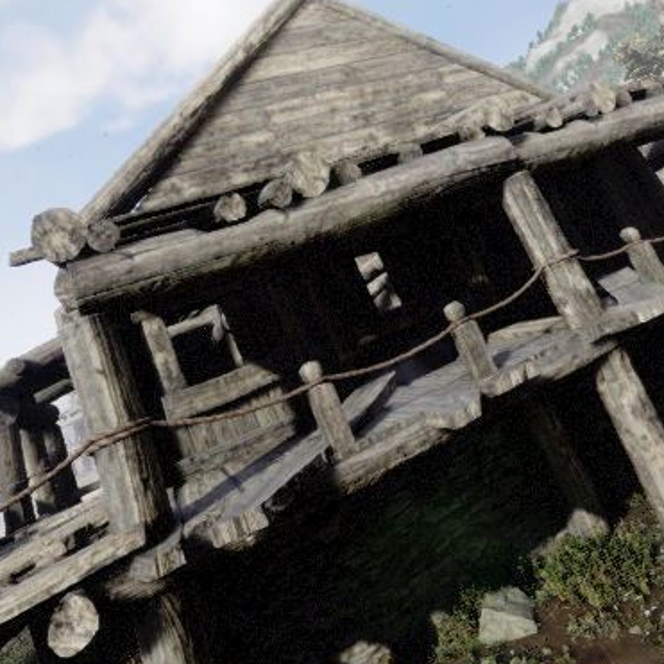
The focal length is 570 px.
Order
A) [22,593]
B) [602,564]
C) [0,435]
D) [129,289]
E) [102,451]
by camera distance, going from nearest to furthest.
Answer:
[22,593]
[102,451]
[129,289]
[602,564]
[0,435]

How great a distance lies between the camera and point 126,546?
13.8ft

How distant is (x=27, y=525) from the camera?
380 inches

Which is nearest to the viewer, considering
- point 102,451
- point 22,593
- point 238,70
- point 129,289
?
point 22,593

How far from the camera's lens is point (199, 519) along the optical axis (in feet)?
14.9

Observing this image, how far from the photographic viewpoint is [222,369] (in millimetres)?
21229

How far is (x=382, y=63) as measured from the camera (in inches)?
342

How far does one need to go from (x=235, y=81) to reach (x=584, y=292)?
18.4 ft

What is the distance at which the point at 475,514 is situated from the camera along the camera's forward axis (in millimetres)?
7322

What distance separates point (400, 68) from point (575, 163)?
11.8ft

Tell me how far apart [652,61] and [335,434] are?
29276 millimetres

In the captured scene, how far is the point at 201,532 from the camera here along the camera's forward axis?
4.44m

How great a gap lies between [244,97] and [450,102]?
10.8 ft

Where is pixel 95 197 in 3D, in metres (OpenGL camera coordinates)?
(-2.93, 1.71, -7.33)

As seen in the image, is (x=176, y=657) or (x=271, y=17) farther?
(x=271, y=17)

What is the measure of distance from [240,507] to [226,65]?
20.6ft

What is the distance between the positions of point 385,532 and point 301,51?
22.4 ft

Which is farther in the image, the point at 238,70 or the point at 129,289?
the point at 238,70

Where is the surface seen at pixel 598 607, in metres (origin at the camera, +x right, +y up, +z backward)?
(2.89, -2.94, -6.22)

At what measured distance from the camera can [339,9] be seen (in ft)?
28.2

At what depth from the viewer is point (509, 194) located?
5991 mm

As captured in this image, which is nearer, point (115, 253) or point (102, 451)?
point (102, 451)

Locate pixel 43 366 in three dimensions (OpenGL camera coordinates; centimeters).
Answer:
(-515, -55, -1094)
